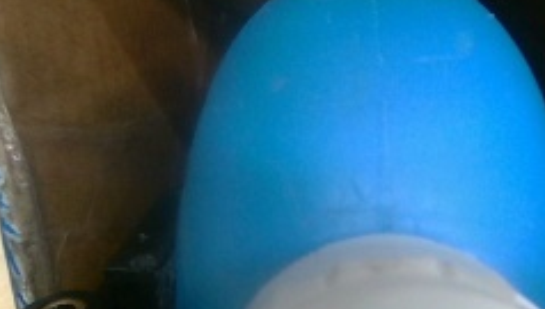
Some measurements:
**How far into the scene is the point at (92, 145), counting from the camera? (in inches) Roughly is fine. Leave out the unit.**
3

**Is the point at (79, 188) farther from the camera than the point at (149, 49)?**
No

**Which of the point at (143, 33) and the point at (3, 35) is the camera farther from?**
point at (143, 33)

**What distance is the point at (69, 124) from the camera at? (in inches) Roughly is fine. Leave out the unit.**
3

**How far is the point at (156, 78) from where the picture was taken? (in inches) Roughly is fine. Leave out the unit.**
4

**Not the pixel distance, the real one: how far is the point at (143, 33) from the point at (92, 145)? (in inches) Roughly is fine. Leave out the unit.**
1

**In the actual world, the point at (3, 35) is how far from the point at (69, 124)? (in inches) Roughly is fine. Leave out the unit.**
1

